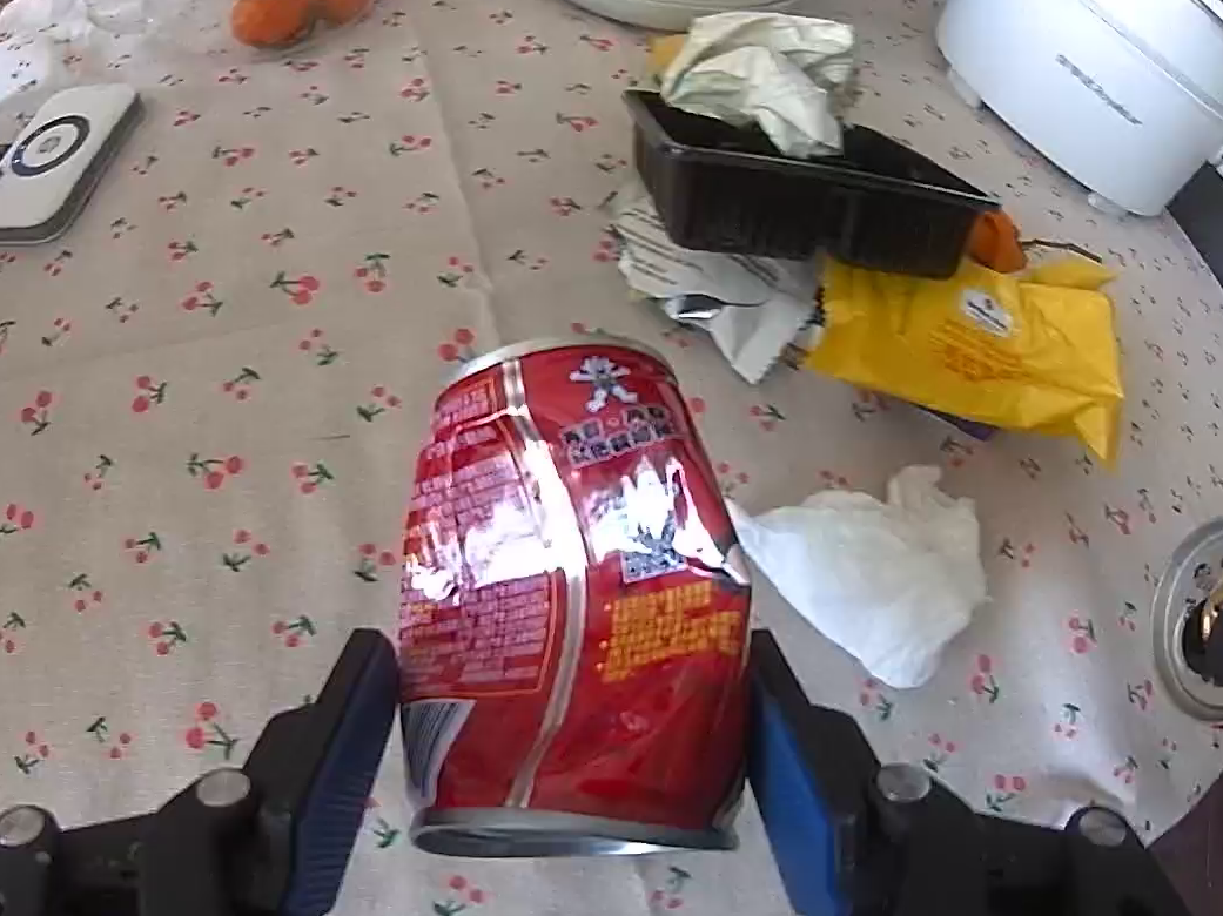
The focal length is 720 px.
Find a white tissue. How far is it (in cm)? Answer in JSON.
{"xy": [882, 577], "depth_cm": 19.1}
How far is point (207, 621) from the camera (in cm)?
18.7
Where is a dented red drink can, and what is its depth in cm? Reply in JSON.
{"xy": [571, 593], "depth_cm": 9.5}
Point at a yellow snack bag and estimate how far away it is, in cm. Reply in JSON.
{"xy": [978, 349], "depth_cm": 21.8}
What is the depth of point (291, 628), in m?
0.19
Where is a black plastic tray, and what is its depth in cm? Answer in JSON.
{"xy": [799, 195], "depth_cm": 19.1}
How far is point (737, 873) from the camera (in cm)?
17.5
